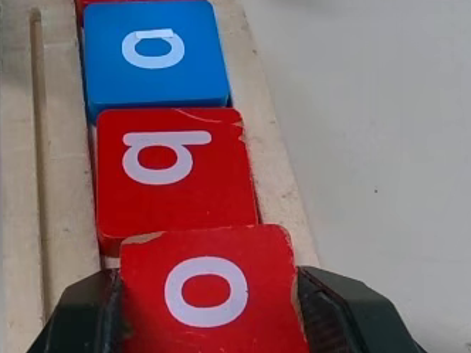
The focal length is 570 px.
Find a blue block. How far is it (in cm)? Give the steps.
Location: (151, 53)
Opposite edges: (84, 64), (221, 46)
Span in the image = √((221 − 84)² + (64 − 46)²) = 138 px
True span ≈ 3.1 cm
Distance = focal length × true span / span in the image = 570 × 3.1 / 138 = 12.8 cm
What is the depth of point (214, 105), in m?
0.122
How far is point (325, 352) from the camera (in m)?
0.081
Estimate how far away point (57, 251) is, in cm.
10.9
